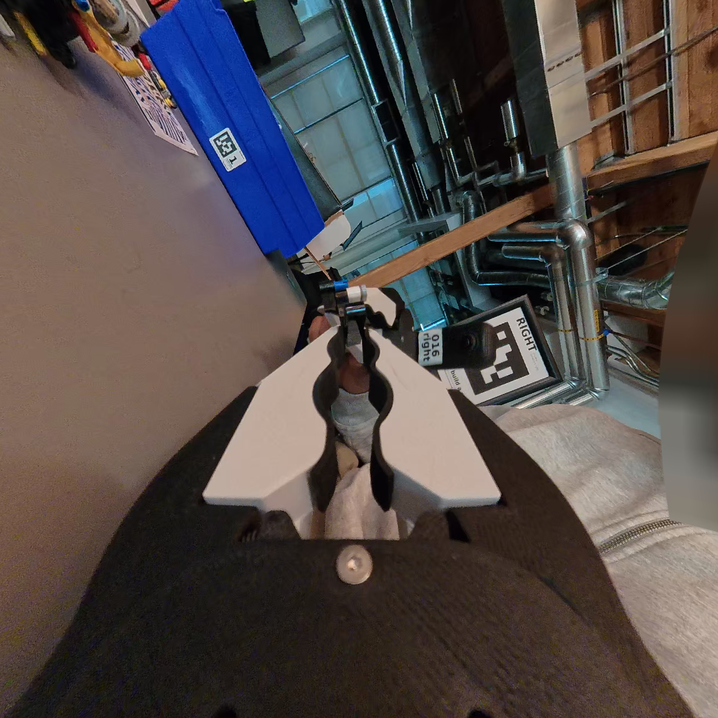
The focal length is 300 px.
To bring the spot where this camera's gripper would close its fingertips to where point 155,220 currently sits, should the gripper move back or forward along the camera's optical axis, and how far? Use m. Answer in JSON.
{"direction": "forward", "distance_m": 0.042}

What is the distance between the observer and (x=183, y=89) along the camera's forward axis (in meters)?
0.368

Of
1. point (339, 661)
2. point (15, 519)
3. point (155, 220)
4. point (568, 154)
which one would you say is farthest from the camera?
point (568, 154)

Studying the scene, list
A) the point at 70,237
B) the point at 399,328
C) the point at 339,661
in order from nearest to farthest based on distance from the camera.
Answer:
the point at 339,661
the point at 70,237
the point at 399,328

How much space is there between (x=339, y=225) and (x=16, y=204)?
0.435 meters

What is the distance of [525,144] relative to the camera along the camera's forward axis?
8.823ft

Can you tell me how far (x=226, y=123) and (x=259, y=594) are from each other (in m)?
0.500

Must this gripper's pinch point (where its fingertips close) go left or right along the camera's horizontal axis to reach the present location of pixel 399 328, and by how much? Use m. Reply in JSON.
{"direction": "right", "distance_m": 0.039}

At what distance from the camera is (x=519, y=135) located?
8.349ft

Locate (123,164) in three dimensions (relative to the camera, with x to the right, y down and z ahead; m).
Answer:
(-0.147, -0.121, 0.188)

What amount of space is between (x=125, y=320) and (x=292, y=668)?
0.465ft

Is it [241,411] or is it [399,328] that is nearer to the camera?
[241,411]

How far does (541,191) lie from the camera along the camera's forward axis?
277.9cm

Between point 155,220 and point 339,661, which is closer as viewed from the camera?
point 339,661

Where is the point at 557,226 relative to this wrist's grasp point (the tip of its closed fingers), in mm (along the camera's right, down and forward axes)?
(1561, -1034, 2222)

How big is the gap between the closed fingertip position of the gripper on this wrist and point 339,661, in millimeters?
125

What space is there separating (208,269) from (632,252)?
368.7 cm

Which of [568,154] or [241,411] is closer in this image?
[241,411]

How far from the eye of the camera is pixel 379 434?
81 millimetres

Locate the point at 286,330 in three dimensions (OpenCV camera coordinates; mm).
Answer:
(-93, -37, 384)

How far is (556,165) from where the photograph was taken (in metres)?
2.348

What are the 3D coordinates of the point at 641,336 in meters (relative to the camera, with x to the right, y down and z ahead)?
(2.835, -0.223, 3.023)

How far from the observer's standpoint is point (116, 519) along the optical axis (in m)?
0.090

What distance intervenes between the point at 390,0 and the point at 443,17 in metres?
0.907

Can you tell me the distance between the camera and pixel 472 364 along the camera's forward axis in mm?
290

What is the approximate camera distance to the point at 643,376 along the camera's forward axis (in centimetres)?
274.2

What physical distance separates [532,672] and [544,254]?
3.180 metres
